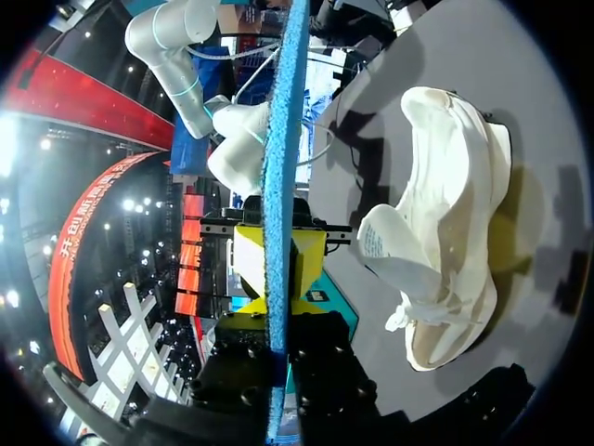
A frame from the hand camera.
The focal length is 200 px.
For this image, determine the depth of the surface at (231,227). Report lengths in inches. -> 6.3 in
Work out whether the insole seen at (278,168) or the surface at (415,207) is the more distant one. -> the surface at (415,207)
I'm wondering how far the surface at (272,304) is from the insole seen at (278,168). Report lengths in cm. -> 4.4 cm
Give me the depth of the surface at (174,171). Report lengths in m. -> 1.959 m
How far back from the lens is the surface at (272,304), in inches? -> 2.5 in
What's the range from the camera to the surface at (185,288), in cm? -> 580.4 cm
